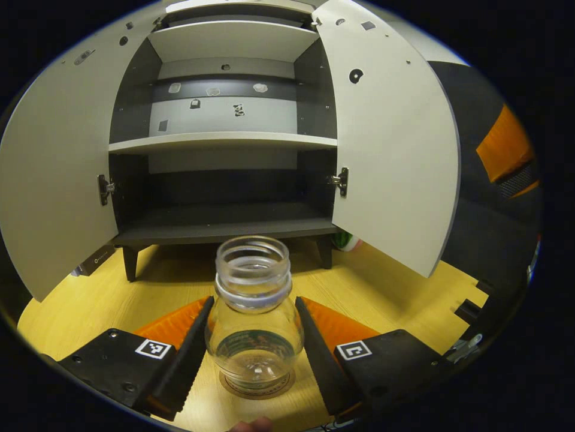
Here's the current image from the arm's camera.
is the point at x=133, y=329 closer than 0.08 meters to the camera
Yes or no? No.
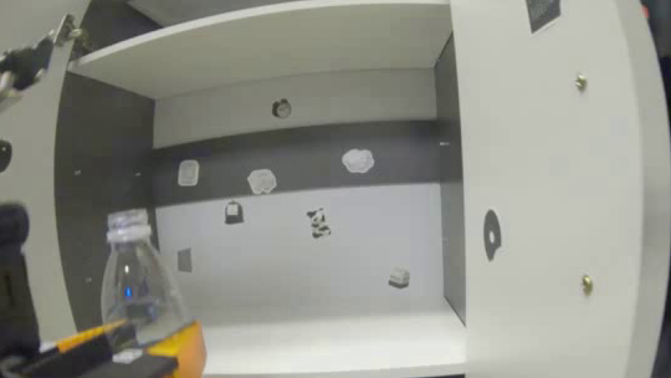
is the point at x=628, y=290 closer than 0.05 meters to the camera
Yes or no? No.
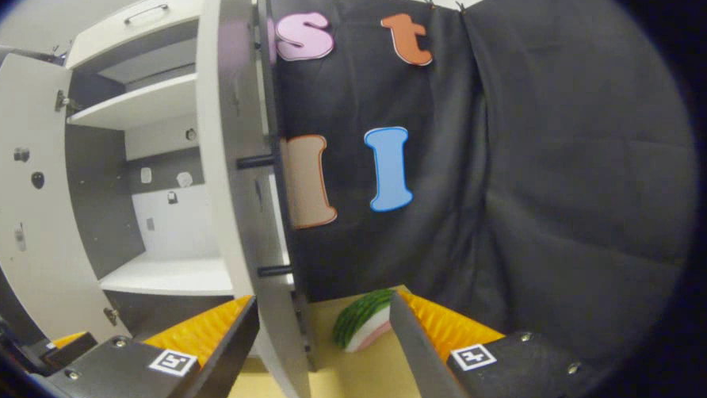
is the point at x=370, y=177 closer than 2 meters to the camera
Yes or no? Yes.
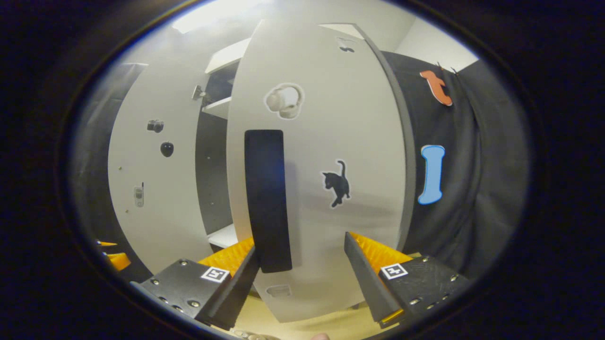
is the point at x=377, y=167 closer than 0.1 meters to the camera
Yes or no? No.
